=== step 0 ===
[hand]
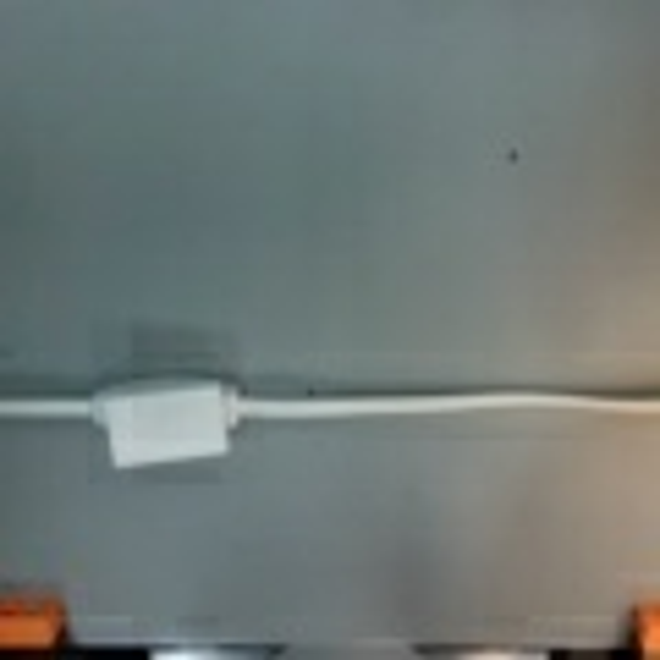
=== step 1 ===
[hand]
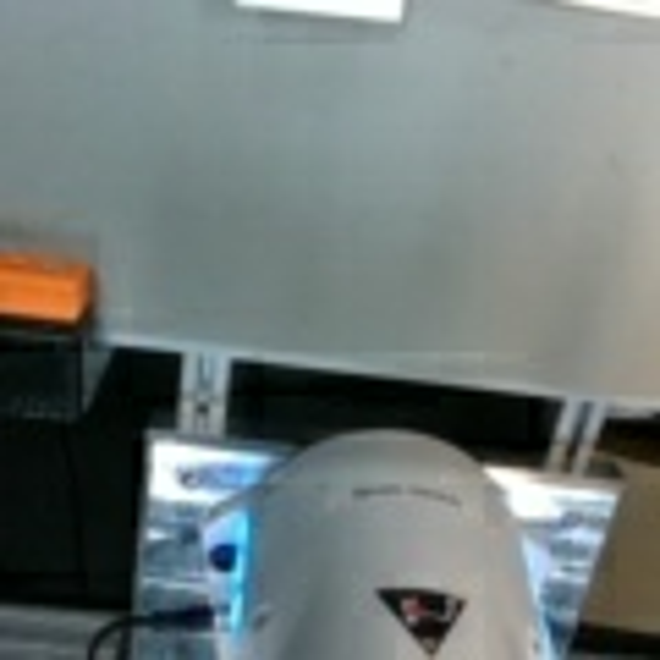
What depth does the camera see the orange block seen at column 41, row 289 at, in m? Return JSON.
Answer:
{"value_m": 0.258}
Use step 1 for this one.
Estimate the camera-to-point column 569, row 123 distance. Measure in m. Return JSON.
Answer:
{"value_m": 0.256}
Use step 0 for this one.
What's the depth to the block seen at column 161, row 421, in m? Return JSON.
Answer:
{"value_m": 0.322}
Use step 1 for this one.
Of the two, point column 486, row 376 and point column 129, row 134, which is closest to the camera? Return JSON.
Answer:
{"value": "point column 129, row 134"}
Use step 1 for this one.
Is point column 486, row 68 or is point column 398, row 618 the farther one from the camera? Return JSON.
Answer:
{"value": "point column 398, row 618"}
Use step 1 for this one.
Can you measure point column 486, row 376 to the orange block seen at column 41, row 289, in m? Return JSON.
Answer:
{"value_m": 0.149}
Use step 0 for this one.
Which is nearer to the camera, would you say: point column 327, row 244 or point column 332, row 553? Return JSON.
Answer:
{"value": "point column 327, row 244"}
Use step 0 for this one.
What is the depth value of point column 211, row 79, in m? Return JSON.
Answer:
{"value_m": 0.298}
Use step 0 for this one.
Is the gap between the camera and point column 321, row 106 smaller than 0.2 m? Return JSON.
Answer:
{"value": false}
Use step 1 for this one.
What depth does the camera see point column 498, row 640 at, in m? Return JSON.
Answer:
{"value_m": 0.333}
